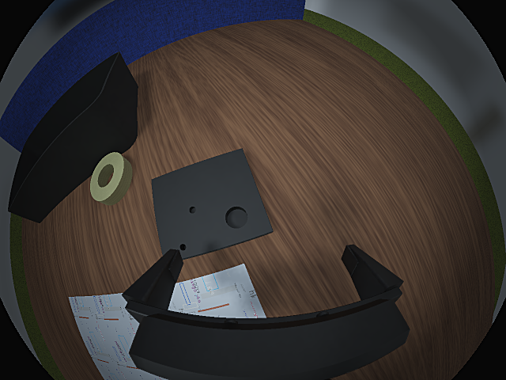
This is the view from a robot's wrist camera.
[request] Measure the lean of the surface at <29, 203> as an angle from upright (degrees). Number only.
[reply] 0
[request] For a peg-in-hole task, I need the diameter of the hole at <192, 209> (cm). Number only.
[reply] 0.7
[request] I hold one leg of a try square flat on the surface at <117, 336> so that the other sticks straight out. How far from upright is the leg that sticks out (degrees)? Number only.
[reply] 0
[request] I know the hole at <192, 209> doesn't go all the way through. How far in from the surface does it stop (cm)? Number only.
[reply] 0.6
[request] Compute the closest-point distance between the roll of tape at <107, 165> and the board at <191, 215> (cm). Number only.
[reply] 4.2
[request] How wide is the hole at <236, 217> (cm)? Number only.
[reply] 2.0
